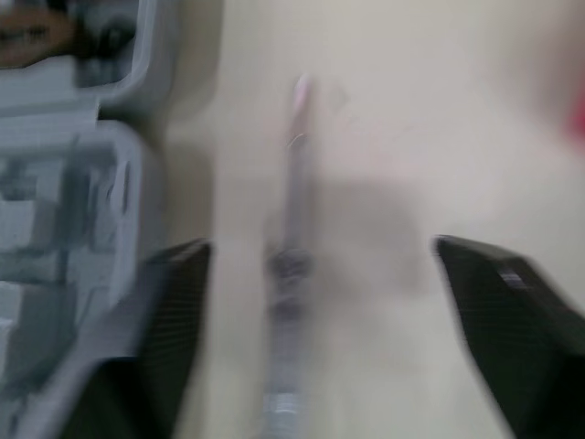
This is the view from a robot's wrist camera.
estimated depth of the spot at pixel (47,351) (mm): 120
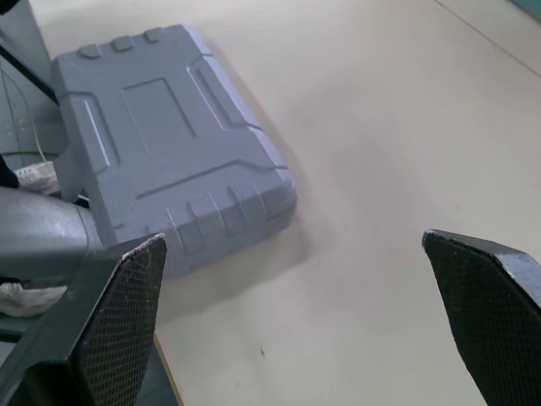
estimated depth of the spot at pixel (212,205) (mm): 218
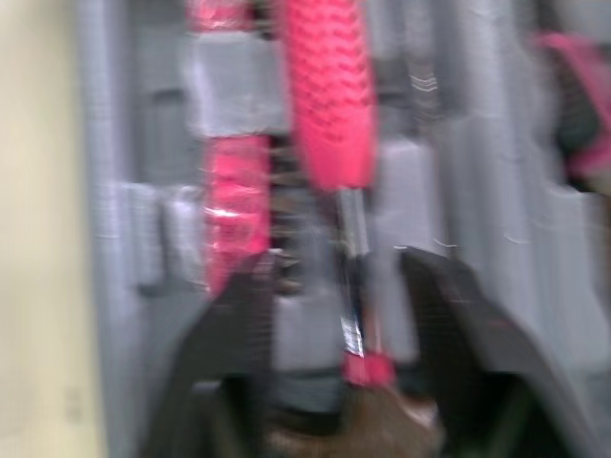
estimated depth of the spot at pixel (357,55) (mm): 108
